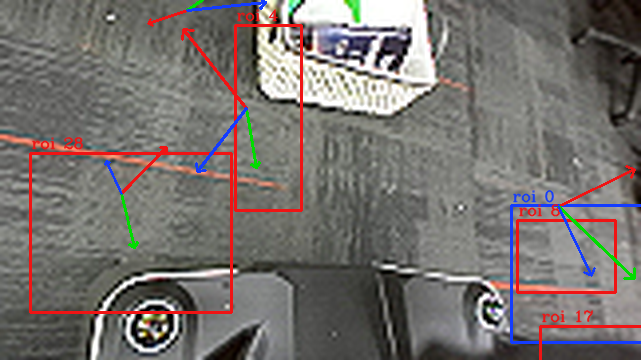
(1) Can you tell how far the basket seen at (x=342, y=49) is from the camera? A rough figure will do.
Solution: approx. 738 millimeters
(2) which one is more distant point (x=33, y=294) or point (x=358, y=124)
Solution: point (x=358, y=124)
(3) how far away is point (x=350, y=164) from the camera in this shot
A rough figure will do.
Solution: approx. 911 millimeters
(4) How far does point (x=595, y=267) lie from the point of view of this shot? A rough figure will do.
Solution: approx. 1327 millimeters
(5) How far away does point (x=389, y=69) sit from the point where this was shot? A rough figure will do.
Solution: approx. 804 millimeters
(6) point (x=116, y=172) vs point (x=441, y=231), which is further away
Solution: point (x=441, y=231)
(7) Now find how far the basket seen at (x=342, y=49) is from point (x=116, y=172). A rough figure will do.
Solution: approx. 501 millimeters
